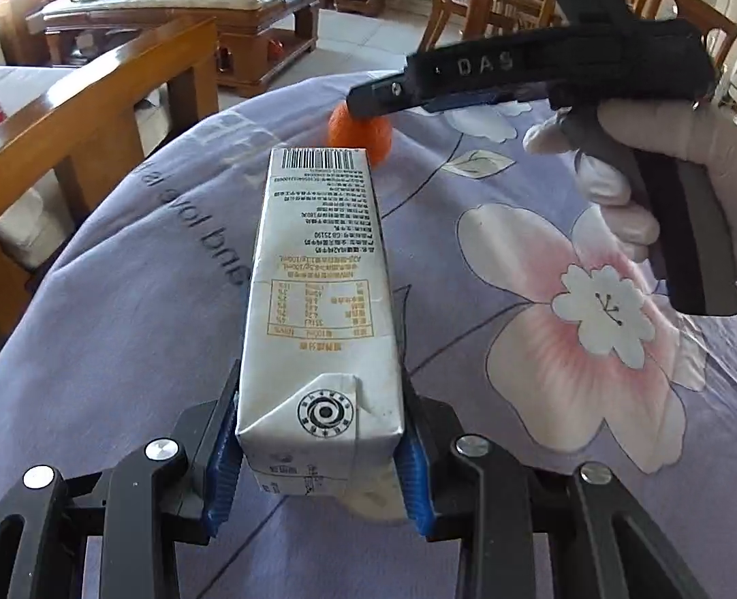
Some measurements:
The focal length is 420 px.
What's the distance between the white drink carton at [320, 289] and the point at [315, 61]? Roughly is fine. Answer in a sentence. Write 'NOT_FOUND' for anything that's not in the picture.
That's roughly 221 cm.
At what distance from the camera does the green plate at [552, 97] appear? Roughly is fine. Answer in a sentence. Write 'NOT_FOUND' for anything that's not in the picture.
NOT_FOUND
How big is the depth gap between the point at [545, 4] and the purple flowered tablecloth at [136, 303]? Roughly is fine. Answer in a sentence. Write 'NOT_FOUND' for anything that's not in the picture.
The point at [545, 4] is farther by 117 cm.
